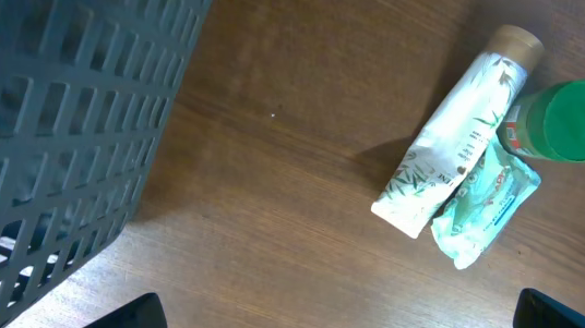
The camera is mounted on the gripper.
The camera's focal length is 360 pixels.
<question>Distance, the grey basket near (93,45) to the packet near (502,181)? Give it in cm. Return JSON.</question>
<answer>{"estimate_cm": 31.7}</answer>
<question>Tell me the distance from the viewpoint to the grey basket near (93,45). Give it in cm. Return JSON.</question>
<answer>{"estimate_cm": 17.7}</answer>
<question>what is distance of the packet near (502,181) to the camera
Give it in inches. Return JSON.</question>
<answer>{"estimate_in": 12.8}</answer>
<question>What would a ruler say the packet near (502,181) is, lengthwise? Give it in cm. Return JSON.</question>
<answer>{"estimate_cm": 11.8}</answer>
